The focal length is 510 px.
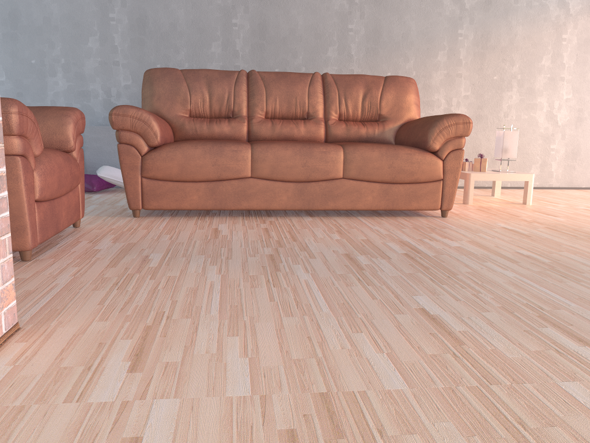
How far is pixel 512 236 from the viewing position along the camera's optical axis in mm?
2700

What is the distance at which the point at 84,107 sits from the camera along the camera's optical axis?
178 inches

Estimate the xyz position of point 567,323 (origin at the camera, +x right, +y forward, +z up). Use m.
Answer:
(0.78, 1.46, -0.29)

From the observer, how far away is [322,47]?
4665 millimetres

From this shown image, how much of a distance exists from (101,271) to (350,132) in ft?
7.38

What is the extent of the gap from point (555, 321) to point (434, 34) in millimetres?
3904

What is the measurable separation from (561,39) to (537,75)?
0.40 meters

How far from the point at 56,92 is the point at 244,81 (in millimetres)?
1870

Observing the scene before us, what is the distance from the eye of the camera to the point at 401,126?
12.5 ft

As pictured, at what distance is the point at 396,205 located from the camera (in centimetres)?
319

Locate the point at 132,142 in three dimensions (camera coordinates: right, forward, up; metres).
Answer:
(-0.93, 2.94, 0.45)

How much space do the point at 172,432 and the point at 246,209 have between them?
224 centimetres

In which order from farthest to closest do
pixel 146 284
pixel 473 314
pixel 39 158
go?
pixel 39 158 → pixel 146 284 → pixel 473 314

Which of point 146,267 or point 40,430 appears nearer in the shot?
point 40,430

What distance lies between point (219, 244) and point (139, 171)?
2.99 ft

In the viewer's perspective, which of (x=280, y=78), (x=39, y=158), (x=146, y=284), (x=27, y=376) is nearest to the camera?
(x=27, y=376)

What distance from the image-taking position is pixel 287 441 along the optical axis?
0.88m

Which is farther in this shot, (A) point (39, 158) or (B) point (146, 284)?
(A) point (39, 158)

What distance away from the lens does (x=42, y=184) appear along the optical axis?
2056mm

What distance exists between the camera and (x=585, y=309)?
159 centimetres

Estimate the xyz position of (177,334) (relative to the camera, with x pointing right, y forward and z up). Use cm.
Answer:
(-30, 133, -29)

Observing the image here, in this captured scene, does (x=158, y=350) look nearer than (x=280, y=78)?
Yes

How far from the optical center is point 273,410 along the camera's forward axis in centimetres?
98
